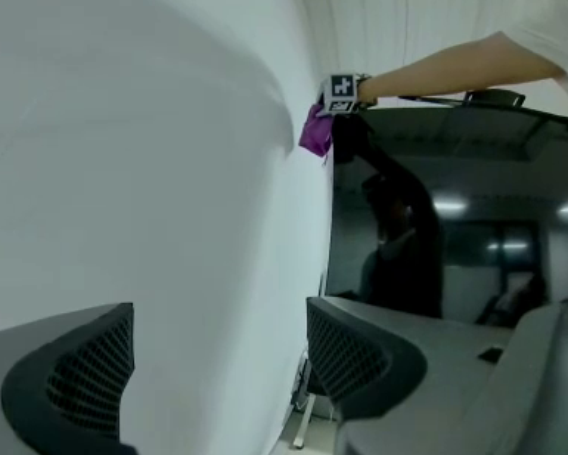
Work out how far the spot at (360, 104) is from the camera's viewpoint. approx. 52.8 centimetres
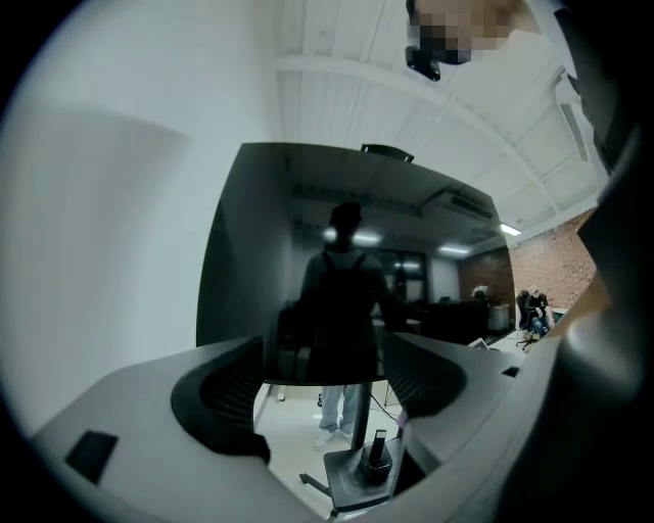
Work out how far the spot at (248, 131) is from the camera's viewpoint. approx. 64.4 centimetres
